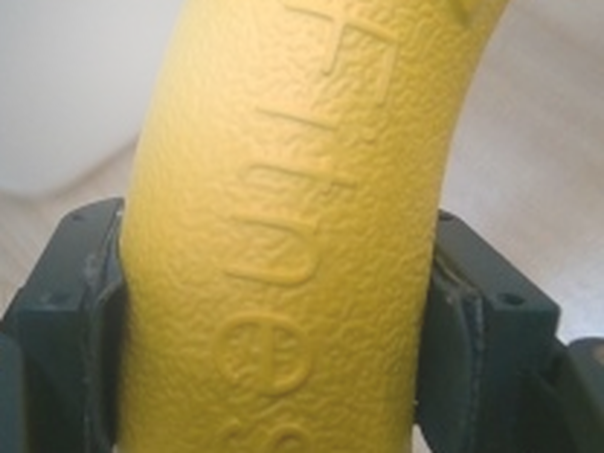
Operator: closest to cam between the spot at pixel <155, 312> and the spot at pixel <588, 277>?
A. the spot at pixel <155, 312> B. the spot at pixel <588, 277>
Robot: A
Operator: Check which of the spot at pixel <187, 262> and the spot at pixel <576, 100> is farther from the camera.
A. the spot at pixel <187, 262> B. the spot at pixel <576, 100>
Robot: B
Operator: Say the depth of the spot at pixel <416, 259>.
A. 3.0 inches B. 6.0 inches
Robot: A
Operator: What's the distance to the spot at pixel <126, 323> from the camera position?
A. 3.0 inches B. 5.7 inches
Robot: A
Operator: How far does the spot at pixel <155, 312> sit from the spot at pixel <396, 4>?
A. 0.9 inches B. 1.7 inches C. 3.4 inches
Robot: B
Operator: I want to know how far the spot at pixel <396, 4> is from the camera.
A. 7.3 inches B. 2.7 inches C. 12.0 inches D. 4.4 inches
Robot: B
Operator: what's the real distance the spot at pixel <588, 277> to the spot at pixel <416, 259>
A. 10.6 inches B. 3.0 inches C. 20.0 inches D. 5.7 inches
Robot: D
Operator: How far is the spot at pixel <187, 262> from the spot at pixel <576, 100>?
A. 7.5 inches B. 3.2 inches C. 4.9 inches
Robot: A
